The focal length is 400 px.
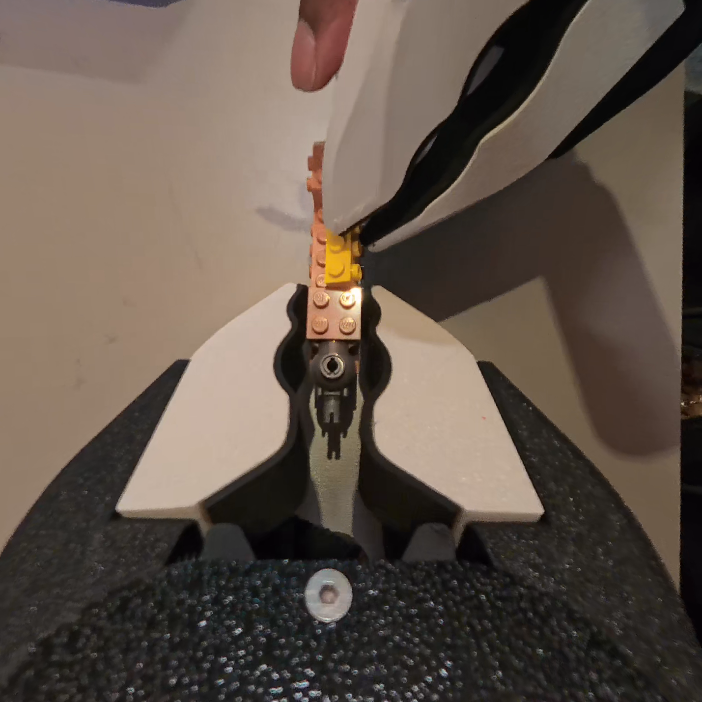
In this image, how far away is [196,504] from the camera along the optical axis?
6.3cm

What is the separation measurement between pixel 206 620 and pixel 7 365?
15.7 cm

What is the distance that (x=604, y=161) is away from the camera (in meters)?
0.20

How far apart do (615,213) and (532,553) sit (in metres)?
0.19

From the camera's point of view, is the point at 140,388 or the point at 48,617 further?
the point at 140,388

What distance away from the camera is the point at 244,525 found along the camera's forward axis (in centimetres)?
7.0

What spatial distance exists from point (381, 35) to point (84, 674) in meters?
0.11

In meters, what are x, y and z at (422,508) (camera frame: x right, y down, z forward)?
(0.012, 0.025, 0.067)

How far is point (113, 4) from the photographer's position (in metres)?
0.21

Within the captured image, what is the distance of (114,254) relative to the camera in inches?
6.50

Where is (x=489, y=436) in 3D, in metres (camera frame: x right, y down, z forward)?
(0.026, 0.016, 0.077)

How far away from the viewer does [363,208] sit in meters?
0.10

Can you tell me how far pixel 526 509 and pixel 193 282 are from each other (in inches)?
5.81

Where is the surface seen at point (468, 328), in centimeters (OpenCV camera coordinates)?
(4.9, -1.1, 16.9)

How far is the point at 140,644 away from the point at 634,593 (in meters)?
0.06

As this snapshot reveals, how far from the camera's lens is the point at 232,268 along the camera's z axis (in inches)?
6.60

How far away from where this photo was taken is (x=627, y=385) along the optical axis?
16.7 cm

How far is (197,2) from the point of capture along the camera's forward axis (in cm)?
21.1
